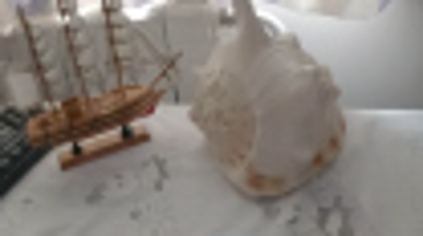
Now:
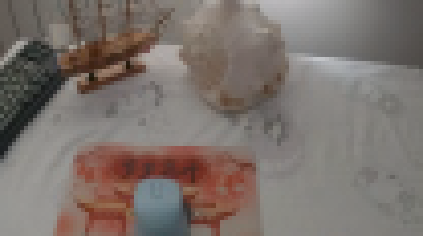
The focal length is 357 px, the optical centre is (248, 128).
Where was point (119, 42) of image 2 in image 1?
[107, 101]
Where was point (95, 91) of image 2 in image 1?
[80, 167]
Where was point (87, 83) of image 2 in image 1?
[70, 156]
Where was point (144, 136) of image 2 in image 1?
[133, 235]
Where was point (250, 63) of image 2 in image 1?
[289, 120]
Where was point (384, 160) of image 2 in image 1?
out of view
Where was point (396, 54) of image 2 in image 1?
out of view
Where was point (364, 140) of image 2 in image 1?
out of view
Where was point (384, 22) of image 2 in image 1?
out of view
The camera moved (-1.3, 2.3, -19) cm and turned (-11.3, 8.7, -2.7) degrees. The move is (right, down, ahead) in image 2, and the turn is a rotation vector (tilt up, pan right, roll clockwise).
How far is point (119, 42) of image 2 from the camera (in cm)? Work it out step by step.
Match in image 1: (107, 101)
Lens distortion: too large to triangulate
Depth by eye ≈ 56.0 cm
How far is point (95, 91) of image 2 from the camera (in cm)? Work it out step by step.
Match in image 1: (80, 167)
Lens distortion: too large to triangulate
Depth by eye ≈ 57.3 cm
